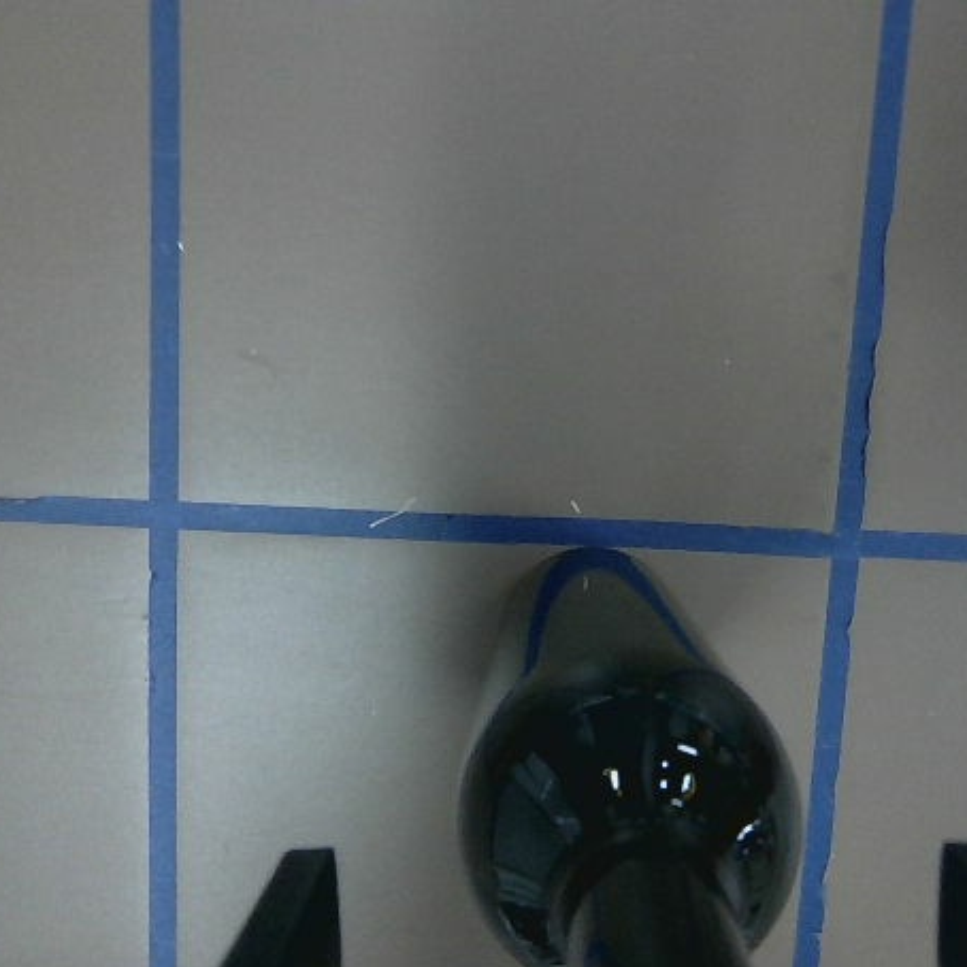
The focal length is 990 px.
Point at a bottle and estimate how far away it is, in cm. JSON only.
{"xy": [631, 808], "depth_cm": 18.0}
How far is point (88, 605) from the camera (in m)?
0.350
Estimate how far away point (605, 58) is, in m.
0.329
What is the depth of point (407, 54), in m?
0.328
